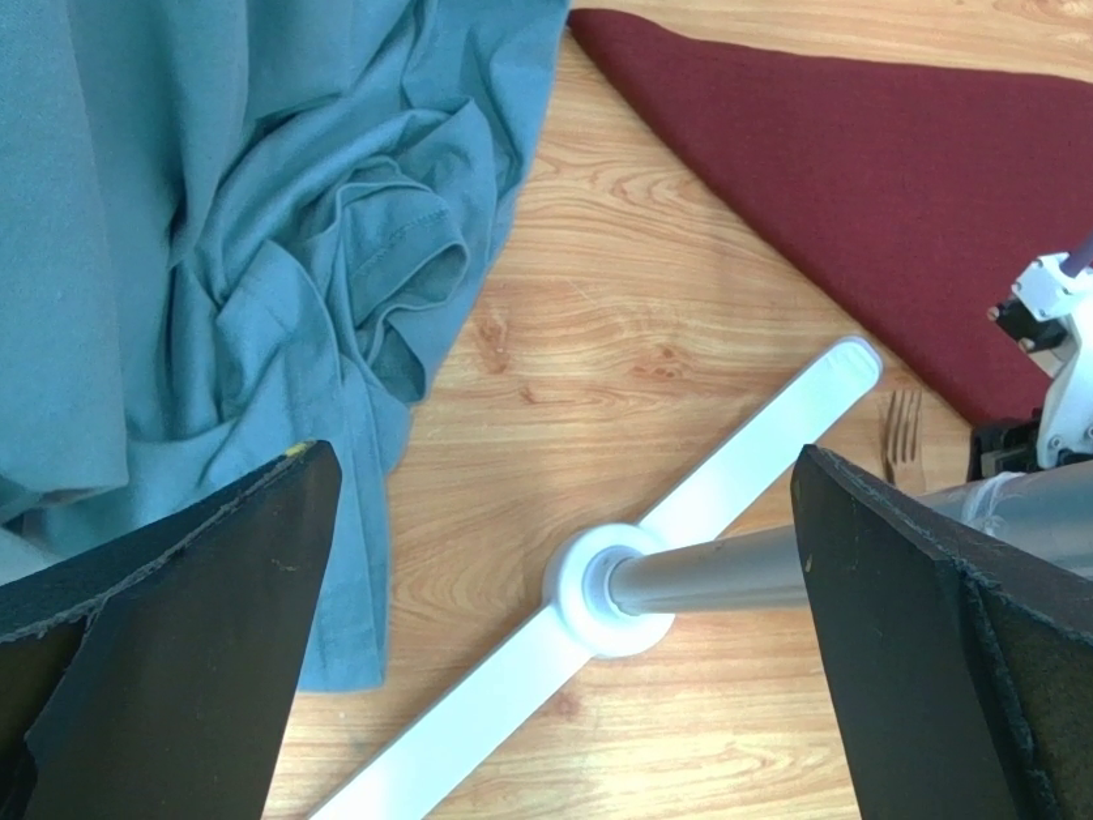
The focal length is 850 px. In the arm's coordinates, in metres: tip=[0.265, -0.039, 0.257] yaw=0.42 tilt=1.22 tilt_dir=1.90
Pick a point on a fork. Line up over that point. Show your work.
Fork: pixel (901, 436)
Where the gripper would land: (429, 579)
Error right in the picture: about 0.251 m
Error up in the picture: about 0.085 m
Picture right, in the arm's axes = (cos(yaw), sin(yaw)) = (cos(0.42), sin(0.42)) = (0.913, 0.408)
Picture up, in the arm's axes = (-sin(yaw), cos(yaw)) = (-0.408, 0.913)
Move = error right * picture right + error up * picture up = 0.251 * (0.913, 0.408) + 0.085 * (-0.408, 0.913) = (0.194, 0.180) m
Goal = tip + move = (0.265, -0.039) + (0.194, 0.180) = (0.459, 0.141) m
Distance to move = sqrt(0.194^2 + 0.180^2) = 0.265 m
Lined up to begin with (within 0.02 m)? 0.265 >= 0.02, so no
